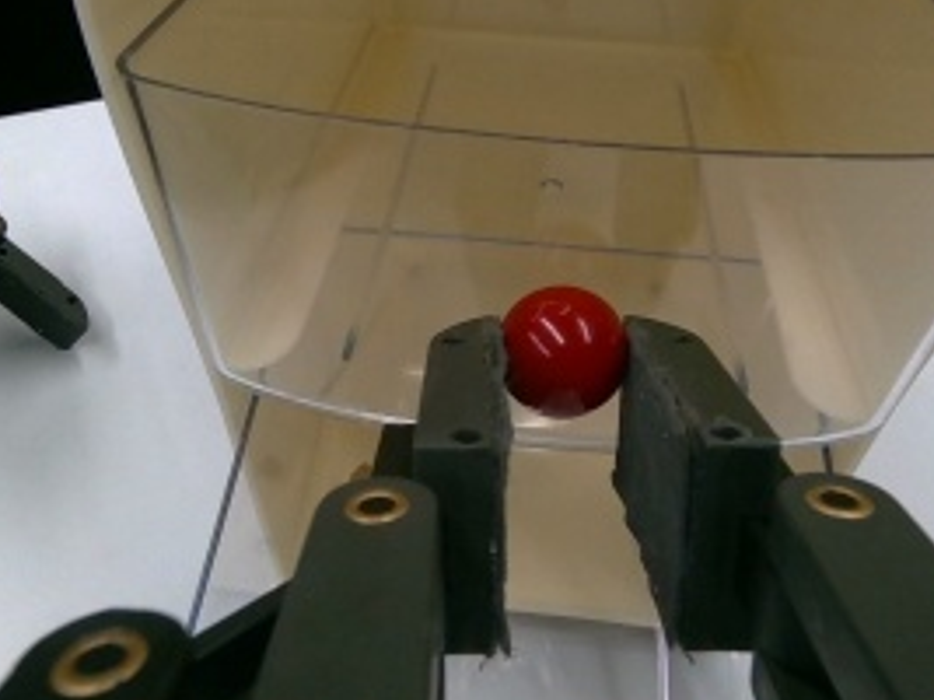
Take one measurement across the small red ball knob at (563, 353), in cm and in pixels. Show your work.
True size ~ 1.9 cm
Edges: (563, 285), (563, 418)
Apparent size = 418 - 285 = 133 px
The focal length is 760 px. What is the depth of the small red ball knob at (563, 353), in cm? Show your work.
Depth = focal length * true size / apparent size = 760 * 1.9 / 133 = 10.9 cm
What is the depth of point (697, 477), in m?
0.075
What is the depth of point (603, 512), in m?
0.228
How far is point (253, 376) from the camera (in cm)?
13.6
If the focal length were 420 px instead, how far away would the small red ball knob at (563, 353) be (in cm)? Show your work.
Depth = focal length * true size / apparent size = 420 * 1.9 / 133 = 6.0 cm
